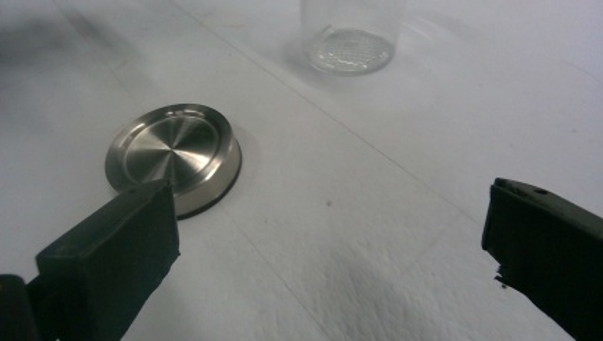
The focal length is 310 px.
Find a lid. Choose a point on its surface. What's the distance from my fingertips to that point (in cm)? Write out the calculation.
Where the fingertips would meet: at (325, 188), depth ≈ 11.2 cm
Lid: at (174, 155), depth ≈ 17.1 cm
Ahead = object depth - fingertip depth = 17.1 - 11.2 = 5.9 cm
Right of the fingertips ≈ -7.9 cm
Down from the fingertips ≈ -1.5 cm
Total distance = √(ahead² + right² + down²) = √(5.9² + (-7.9)² + (-1.5)²) = 10.0 cm
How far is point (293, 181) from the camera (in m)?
0.18
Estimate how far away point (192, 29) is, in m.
0.29
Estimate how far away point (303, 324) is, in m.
0.13
